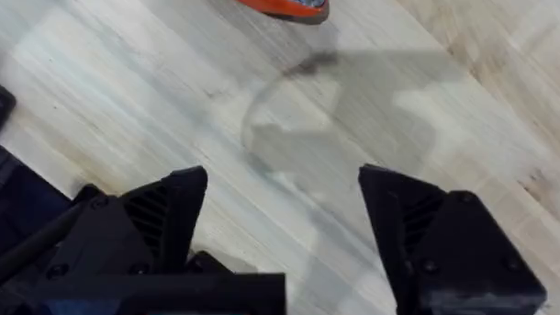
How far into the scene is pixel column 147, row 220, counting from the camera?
14.2 centimetres
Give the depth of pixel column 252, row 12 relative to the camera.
36.1 centimetres
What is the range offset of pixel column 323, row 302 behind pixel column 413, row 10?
11.7 centimetres
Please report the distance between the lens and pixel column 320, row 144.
39.8 centimetres
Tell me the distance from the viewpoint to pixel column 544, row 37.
34.2 centimetres
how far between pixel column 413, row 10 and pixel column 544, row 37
13.6 centimetres
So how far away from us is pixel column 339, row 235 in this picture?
43.1 centimetres
